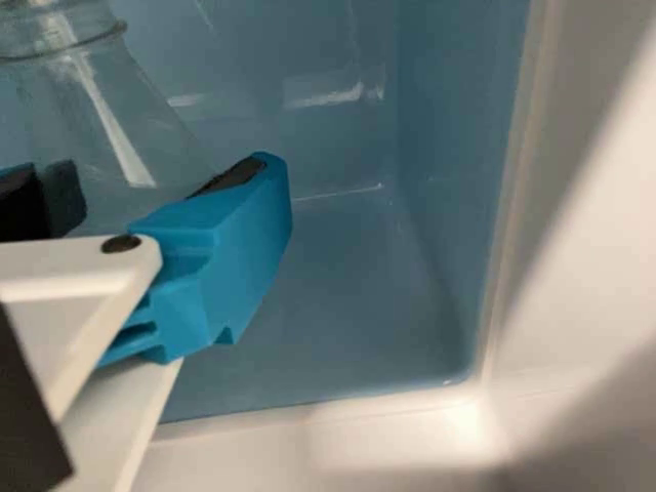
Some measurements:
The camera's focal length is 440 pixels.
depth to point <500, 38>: 0.102 meters.
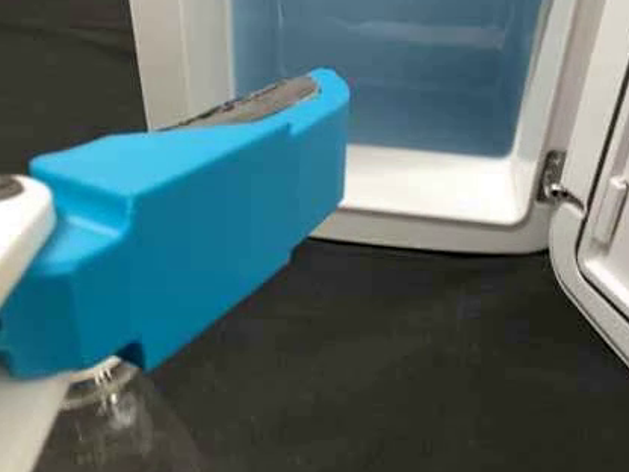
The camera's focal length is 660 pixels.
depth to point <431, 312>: 0.374 meters.
